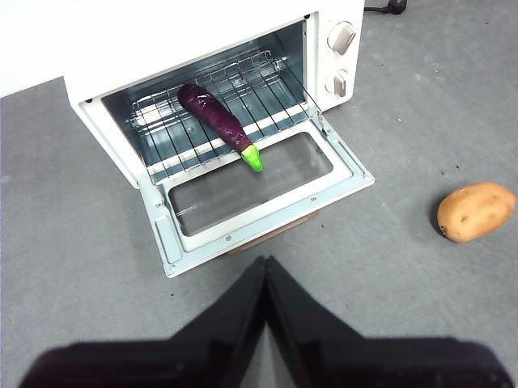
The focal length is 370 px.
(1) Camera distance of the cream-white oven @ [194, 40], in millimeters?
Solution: approx. 418 mm
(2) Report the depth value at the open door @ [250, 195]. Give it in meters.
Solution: approx. 0.547 m
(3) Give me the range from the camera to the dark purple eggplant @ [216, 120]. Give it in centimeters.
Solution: approx. 47.2 cm
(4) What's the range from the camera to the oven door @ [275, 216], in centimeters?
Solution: approx. 46.9 cm
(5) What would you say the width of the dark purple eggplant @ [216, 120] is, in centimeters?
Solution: approx. 3.2 cm
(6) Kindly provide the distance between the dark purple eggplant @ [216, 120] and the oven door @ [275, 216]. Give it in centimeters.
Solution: approx. 14.4 cm
